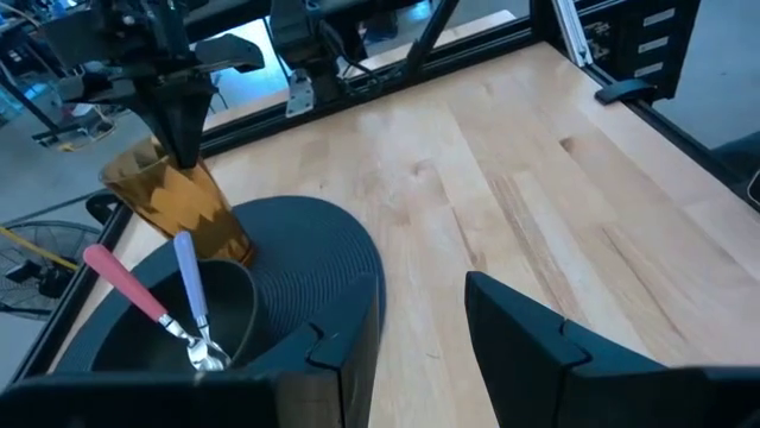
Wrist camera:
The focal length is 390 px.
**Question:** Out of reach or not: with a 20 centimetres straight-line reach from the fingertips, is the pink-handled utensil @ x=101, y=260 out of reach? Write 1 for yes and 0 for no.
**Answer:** 1

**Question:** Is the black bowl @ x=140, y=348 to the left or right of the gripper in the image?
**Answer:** left

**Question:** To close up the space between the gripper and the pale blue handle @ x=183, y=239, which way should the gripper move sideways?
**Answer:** left

